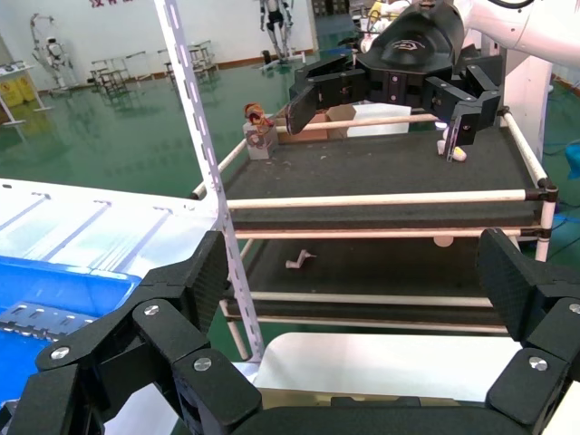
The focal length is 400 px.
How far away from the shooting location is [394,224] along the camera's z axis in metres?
1.167

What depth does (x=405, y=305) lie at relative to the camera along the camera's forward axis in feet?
4.709

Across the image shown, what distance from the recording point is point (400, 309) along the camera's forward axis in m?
1.436

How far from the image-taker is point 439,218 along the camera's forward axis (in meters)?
1.125

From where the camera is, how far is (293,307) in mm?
1532
